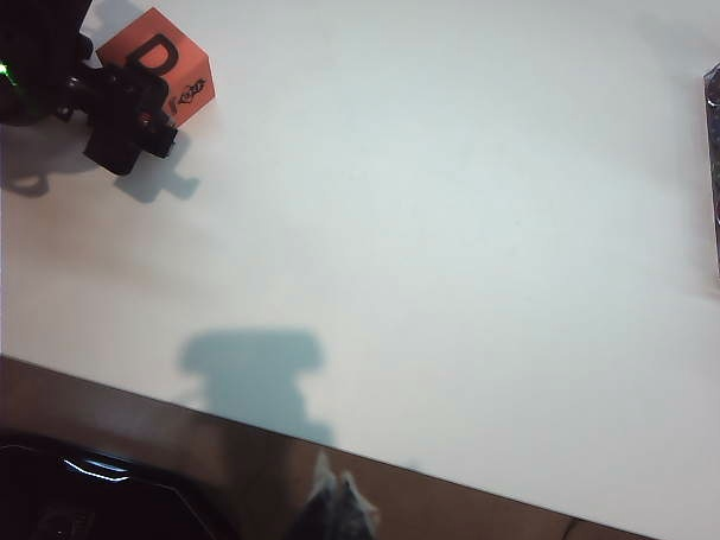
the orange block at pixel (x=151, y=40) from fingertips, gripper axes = left: 6 in, up: 1 in, forward: 13 in
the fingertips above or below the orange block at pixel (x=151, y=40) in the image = below
